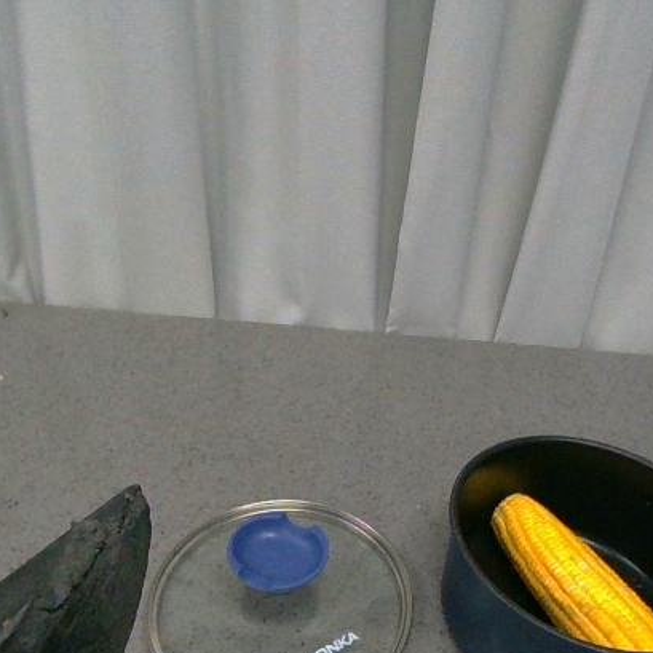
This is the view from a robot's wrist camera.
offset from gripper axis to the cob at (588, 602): 12.3 cm right / 21.4 cm down
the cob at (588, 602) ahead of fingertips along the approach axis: 17.2 cm
